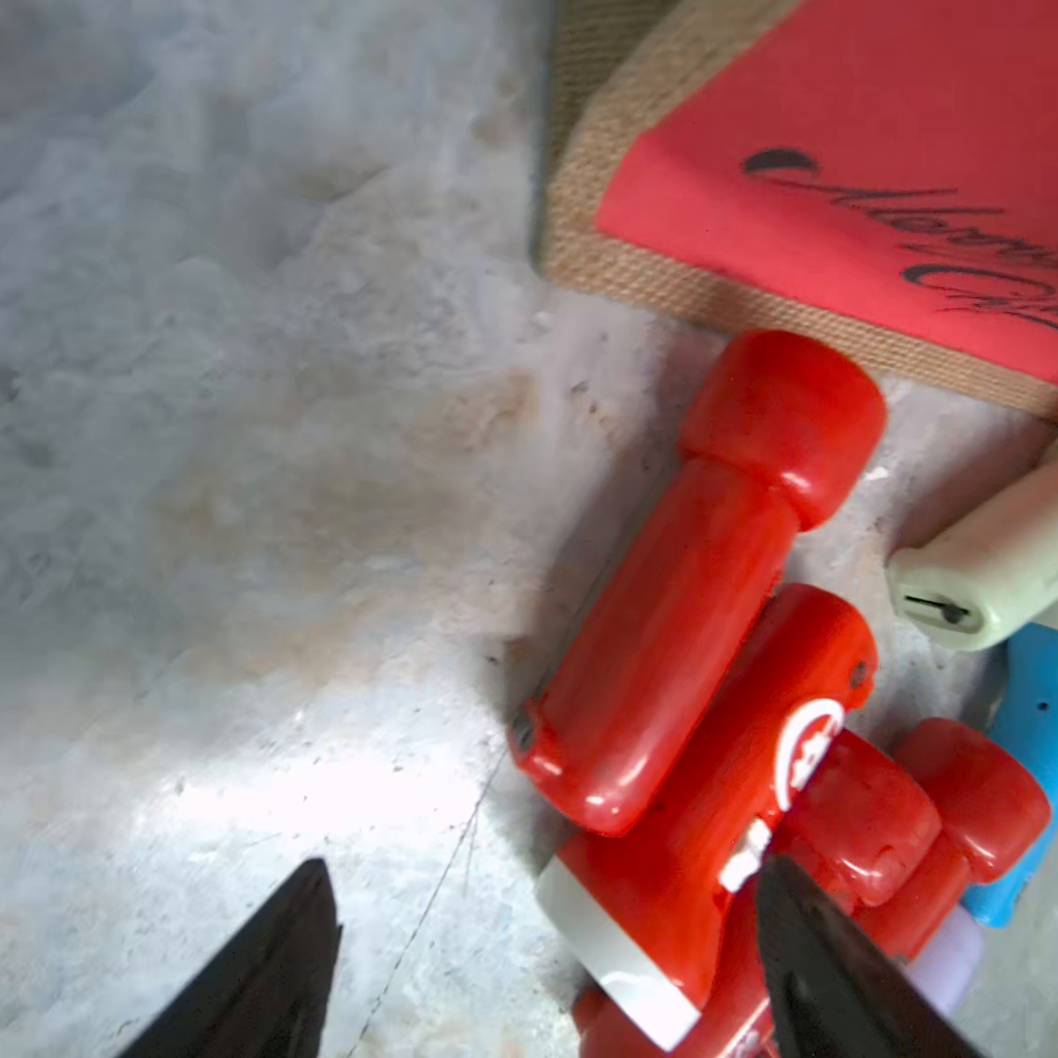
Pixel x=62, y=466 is 0.0 centimeters above the table.
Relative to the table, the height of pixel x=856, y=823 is 3.6 centimeters.
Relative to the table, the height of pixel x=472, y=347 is 0.0 centimeters.
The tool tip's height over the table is 6.4 centimeters.
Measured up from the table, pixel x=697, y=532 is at 2.8 centimeters.
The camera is 14.4 centimeters above the table.
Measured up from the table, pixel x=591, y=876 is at 2.9 centimeters.
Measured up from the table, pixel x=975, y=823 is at 3.7 centimeters.
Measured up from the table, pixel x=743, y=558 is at 3.3 centimeters.
